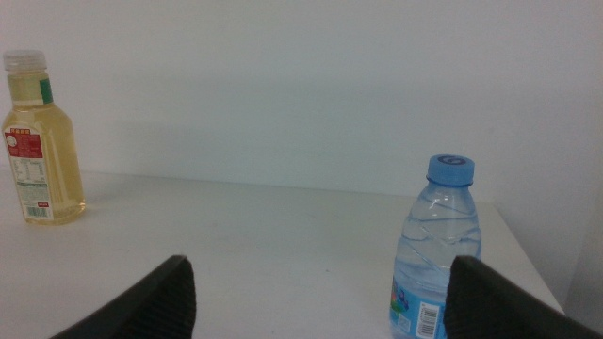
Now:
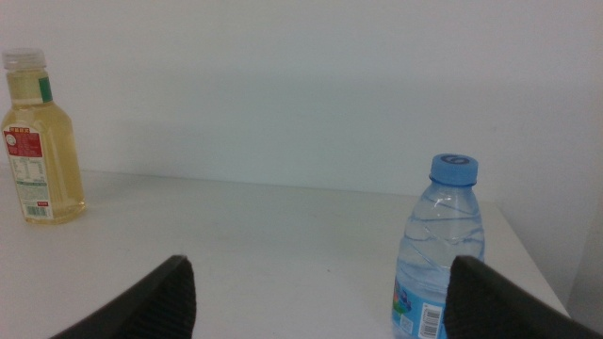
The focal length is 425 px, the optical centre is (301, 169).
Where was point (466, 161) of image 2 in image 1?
[463, 162]
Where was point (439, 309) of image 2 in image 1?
[436, 308]
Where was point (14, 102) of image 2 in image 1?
[15, 103]
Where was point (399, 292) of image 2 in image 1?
[396, 291]
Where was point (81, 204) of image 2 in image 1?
[81, 205]
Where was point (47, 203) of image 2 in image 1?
[47, 204]
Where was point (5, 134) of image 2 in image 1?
[5, 135]
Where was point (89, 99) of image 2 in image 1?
[89, 100]
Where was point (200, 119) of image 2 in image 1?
[199, 120]
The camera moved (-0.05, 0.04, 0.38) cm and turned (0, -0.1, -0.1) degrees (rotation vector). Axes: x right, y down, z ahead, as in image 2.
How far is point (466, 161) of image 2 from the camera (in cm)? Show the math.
In image 1: (463, 162)
Lens distortion: small
Without the rotation = (463, 162) rotated by (0, 0.1, 0.1) degrees = (464, 162)
Disparity in x = 464 - 466 = -2 px, too small to triangulate
Depth by eye ≈ 31.2 cm
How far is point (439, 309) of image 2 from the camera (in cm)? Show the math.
In image 1: (436, 308)
Lens distortion: small
Without the rotation = (436, 308) rotated by (0, 0.1, 0.1) degrees = (437, 308)
Disparity in x = 437 - 439 = -2 px, too small to triangulate
Depth by eye ≈ 31.9 cm
